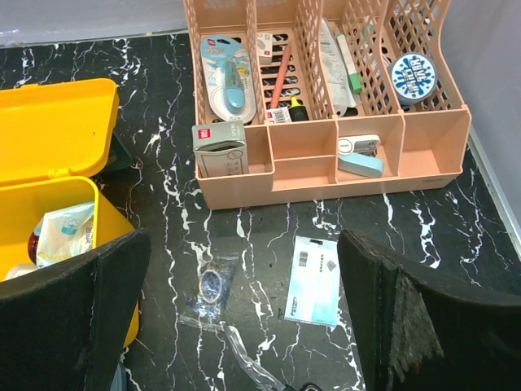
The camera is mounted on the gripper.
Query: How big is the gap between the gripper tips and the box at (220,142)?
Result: 19.1 cm
